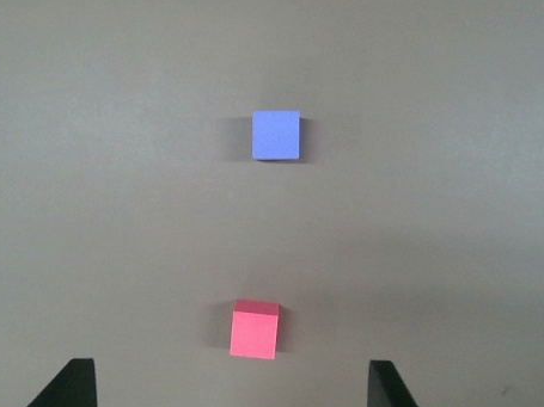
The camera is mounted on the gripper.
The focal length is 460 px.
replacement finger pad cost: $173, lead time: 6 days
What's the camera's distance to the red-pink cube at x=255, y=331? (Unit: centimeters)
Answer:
62.0 cm.
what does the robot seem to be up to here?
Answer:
It looks like a block pick-up or stacking task.
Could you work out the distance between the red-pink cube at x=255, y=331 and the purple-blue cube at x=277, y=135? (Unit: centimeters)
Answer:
26.2 cm.
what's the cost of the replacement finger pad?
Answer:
The replacement finger pad costs $173.
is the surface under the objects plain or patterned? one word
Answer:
Plain
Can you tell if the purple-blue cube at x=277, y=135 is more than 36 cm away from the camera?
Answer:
Yes.
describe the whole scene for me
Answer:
Two cubes, one blue and one pink-red, sit apart on a plain grey surface. The blue one is near the top of the view and the pink-red one is lower down. Two dark gripper fingers show at the bottom edge.
